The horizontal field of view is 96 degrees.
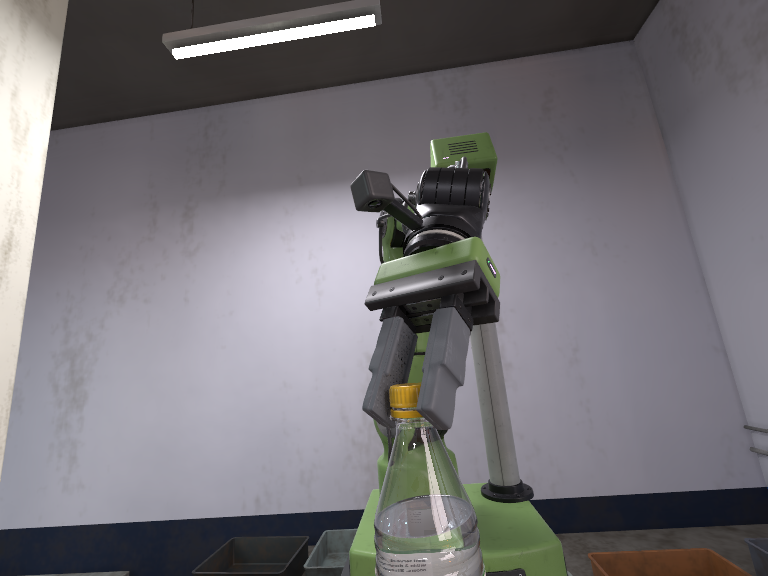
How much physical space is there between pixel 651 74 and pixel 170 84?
2339 millimetres

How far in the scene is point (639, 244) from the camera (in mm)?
1506

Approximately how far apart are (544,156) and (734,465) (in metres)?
1.451

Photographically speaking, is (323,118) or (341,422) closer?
(341,422)

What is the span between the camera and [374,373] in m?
0.236

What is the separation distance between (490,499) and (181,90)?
2196 mm

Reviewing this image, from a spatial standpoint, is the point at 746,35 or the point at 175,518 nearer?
the point at 746,35

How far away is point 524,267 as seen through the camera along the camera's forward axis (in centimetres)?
153.6

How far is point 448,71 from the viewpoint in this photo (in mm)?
1787

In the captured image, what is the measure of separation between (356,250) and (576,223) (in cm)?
100.8

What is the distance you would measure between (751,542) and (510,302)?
96.2cm

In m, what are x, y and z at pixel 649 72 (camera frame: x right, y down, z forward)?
(1.259, -1.022, 1.633)

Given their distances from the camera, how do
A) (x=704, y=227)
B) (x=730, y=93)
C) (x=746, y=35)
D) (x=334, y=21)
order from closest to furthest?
1. (x=334, y=21)
2. (x=746, y=35)
3. (x=730, y=93)
4. (x=704, y=227)

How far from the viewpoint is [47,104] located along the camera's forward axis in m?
0.865

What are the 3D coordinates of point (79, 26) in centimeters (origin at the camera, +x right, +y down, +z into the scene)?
(-125.7, -107.9, 142.1)

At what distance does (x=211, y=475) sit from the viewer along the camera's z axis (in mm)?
1485

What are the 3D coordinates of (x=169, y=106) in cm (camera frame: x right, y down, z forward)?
(-116.6, -98.7, 187.2)

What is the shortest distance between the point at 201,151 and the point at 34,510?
6.031 ft

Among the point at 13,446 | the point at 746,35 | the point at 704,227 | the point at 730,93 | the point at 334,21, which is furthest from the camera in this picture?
the point at 13,446

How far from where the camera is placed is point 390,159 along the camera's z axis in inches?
67.51

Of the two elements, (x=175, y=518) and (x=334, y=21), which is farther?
(x=175, y=518)

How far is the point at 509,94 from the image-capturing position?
172.3cm

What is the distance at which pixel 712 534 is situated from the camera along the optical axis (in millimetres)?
1197
